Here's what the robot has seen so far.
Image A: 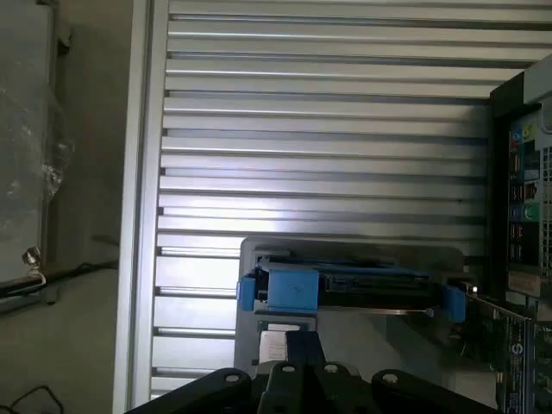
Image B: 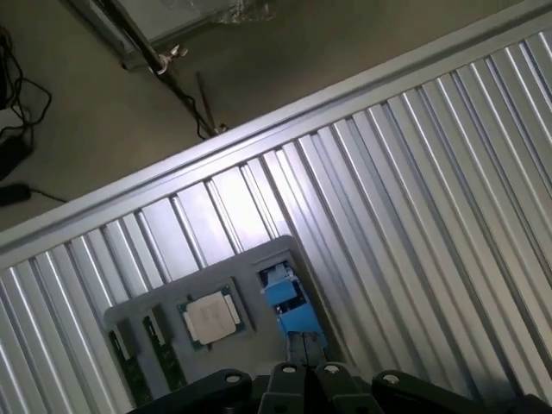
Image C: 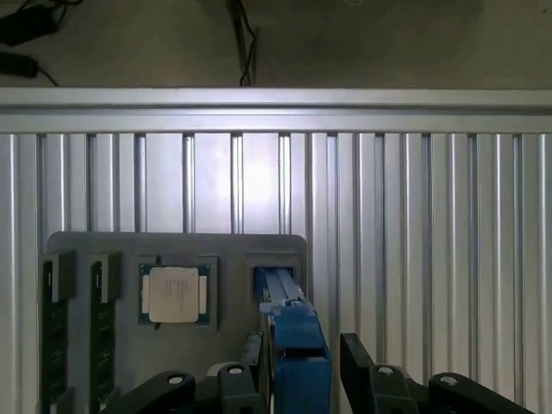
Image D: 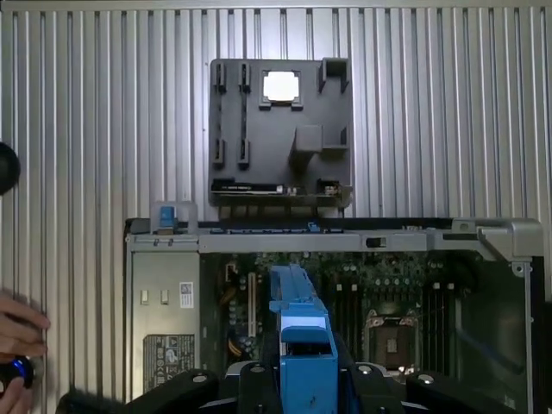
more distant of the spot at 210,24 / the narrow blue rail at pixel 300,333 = The spot at 210,24
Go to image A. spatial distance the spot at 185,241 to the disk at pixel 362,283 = 0.208 m
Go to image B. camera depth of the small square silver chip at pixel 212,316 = 0.319 m
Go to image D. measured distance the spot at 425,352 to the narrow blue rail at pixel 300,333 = 0.445 m
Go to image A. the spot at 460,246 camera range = 0.331 m
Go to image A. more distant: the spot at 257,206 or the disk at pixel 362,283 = The spot at 257,206
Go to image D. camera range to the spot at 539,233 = 0.331 m
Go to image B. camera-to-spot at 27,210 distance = 1.199 m
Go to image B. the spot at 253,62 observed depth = 1.206 m
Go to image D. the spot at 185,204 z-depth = 0.360 m
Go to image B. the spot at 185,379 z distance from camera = 0.330 m
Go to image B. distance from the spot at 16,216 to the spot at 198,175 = 1.201 m
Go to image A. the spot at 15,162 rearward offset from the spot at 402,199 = 0.697 m
